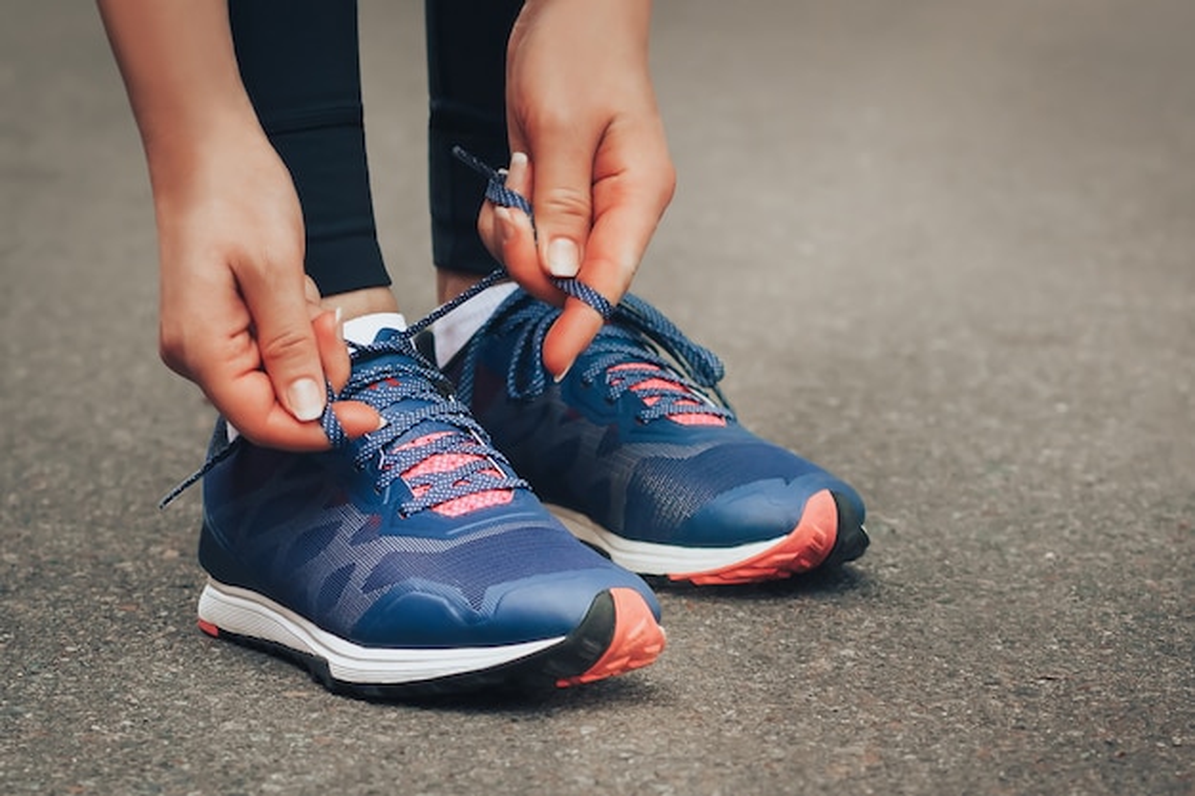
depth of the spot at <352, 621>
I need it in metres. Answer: ~0.982 m
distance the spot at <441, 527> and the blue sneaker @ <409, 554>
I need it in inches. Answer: ~0.7 in
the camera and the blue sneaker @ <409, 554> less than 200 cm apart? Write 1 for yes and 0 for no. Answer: 1
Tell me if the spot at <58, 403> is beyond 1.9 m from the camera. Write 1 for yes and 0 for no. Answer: 0
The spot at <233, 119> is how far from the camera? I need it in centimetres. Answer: ~95.8 cm
